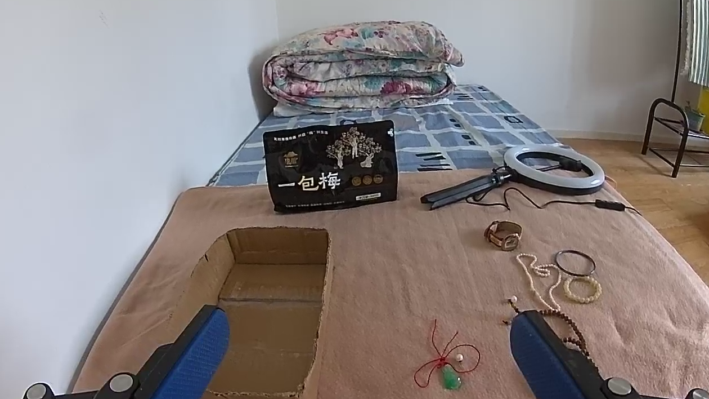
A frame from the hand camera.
**Verify: width of the black snack bag at (x=344, y=165) > 6cm?**
Yes.

**Between the cardboard box at (x=269, y=278) and the blanket at (x=363, y=63), which is further from where the shot was taken?**
The blanket.

**Roughly how long would you say the black snack bag at (x=344, y=165) is, in cm? Roughly is fine.**
23cm.

**Which would the camera see as farther away: the black snack bag at (x=344, y=165) or the green pendant at (x=451, y=379)?**
The black snack bag.

**Give the 3D distance separating the blanket at (x=363, y=63) and the green pendant at (x=451, y=379). Report lengths in cm. Roughly is fine.**
112cm.

